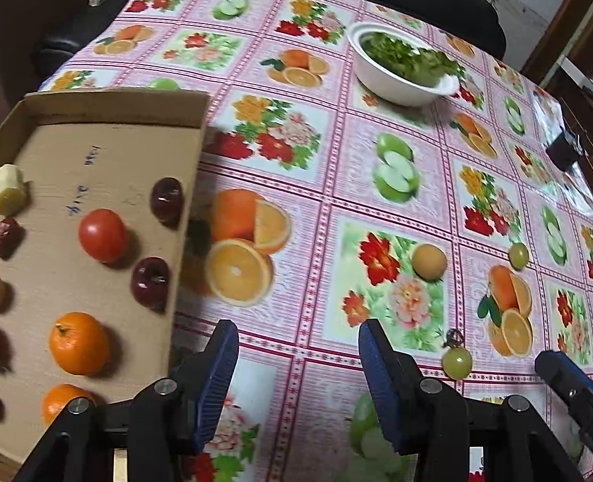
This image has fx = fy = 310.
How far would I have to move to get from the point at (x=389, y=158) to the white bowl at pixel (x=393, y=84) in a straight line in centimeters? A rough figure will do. around 9 cm
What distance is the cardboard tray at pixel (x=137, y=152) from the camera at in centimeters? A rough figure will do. around 22 cm
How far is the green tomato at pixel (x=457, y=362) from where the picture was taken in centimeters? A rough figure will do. around 18 cm
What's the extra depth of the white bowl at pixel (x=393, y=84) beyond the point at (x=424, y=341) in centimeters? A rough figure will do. around 9 cm
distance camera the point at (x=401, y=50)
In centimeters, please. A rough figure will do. around 31 cm
